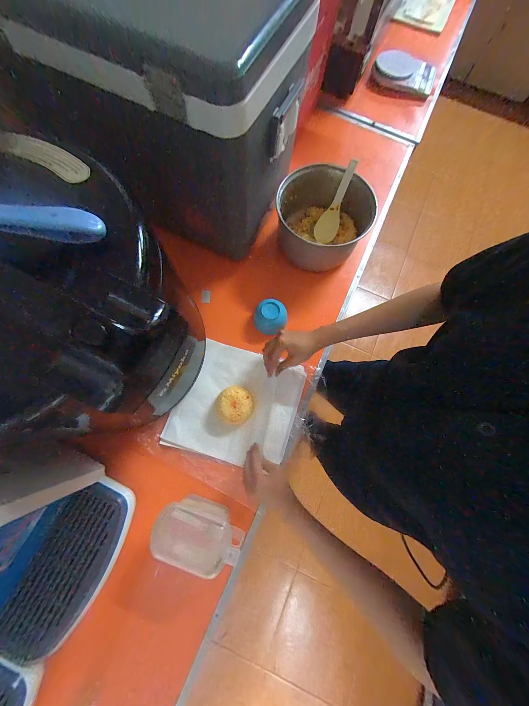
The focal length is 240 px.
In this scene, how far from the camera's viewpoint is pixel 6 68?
39.1 centimetres

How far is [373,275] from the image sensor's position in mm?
1654

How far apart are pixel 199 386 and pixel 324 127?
883 mm

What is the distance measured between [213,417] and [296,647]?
136.5 cm

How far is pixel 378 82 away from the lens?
2.703ft

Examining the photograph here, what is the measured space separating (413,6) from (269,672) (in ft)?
9.599

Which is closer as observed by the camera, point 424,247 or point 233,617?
point 233,617

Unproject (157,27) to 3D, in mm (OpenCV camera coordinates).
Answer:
(-263, -801, 584)

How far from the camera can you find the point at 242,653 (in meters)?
1.063

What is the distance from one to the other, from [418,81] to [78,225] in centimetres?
122.5

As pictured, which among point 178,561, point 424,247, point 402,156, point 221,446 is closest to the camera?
point 178,561

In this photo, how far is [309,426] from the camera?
0.539 metres

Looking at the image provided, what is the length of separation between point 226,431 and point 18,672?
47.2cm

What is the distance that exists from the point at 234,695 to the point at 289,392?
1519 millimetres

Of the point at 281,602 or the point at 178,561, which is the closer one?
the point at 178,561

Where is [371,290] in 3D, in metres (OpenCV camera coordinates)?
(0.706, -0.416, 1.568)

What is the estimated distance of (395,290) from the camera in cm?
162.3

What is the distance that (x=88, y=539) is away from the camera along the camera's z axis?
41.7 centimetres

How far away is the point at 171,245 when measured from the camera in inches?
23.91

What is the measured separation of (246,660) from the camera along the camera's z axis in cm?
106.2

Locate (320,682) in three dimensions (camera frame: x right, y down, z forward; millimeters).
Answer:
(257, 1517, 1092)

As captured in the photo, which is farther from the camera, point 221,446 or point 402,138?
point 402,138

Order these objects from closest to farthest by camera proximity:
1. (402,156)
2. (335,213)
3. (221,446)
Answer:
(221,446), (335,213), (402,156)
